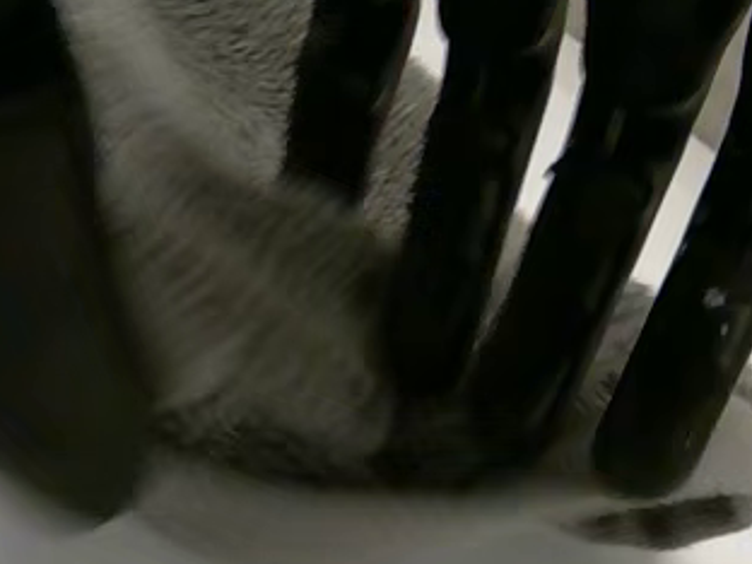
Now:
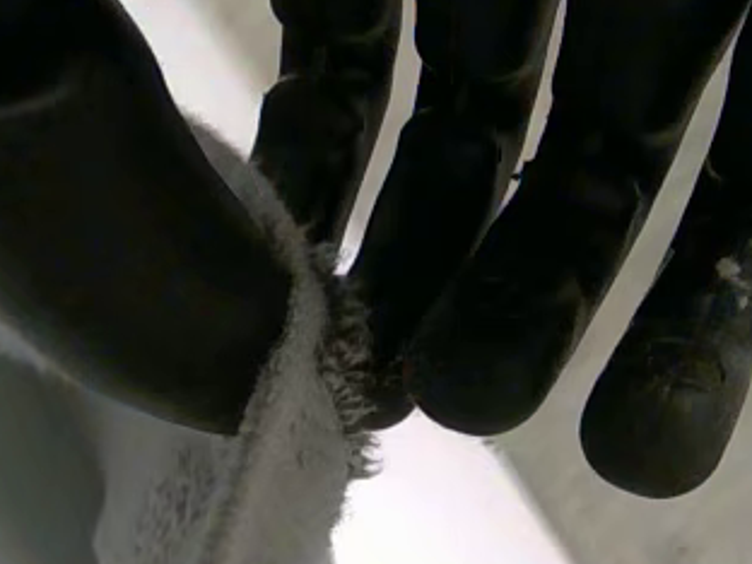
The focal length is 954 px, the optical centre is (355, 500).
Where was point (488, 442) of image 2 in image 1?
hidden
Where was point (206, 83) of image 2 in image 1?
out of view
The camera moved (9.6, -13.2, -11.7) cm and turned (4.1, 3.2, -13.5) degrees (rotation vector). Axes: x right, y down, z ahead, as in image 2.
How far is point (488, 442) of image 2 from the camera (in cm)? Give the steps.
In image 1: hidden, so can't triangulate
Estimated depth: about 77.3 cm
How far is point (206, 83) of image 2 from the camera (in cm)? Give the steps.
In image 1: out of view, so can't triangulate
Estimated depth: about 83.4 cm
